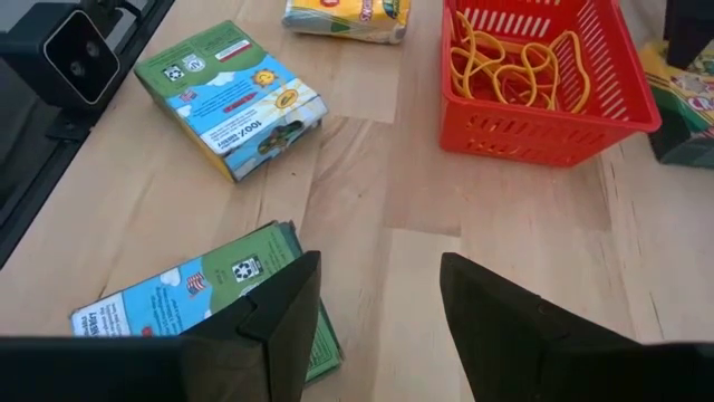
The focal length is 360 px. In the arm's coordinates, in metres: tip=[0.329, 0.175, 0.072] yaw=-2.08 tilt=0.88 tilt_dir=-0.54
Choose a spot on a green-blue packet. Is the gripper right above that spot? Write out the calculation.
Green-blue packet: pixel (185, 296)
Spot straight below the gripper: (367, 325)
Offset right in the picture: about -0.083 m
Offset up in the picture: about 0.005 m
Picture right, in the arm's axes = (cos(yaw), sin(yaw)) = (cos(-2.08), sin(-2.08)) = (-0.487, -0.873)
Picture up, in the arm's axes = (-sin(yaw), cos(yaw)) = (0.873, -0.487)
Move = offset right * picture right + offset up * picture up = -0.083 * (-0.487, -0.873) + 0.005 * (0.873, -0.487) = (0.045, 0.070) m
Goal = tip + move = (0.329, 0.175) + (0.045, 0.070) = (0.374, 0.245) m
Length of the move = sqrt(0.045^2 + 0.070^2) = 0.083 m
Lined up (within 0.02 m)? 0.083 >= 0.02, so no
